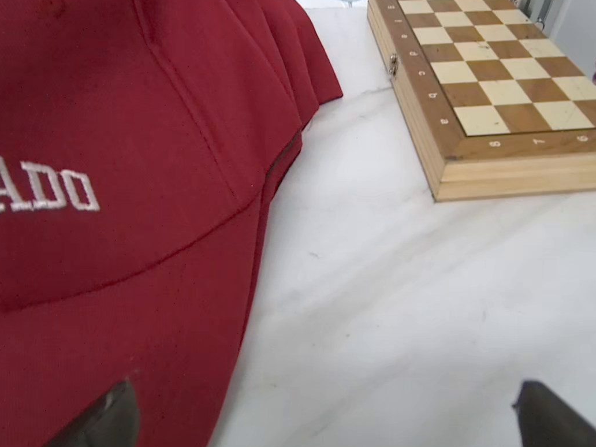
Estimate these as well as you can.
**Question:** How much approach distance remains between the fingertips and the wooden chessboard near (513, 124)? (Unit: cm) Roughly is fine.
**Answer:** 16

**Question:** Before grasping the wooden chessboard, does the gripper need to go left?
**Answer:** No

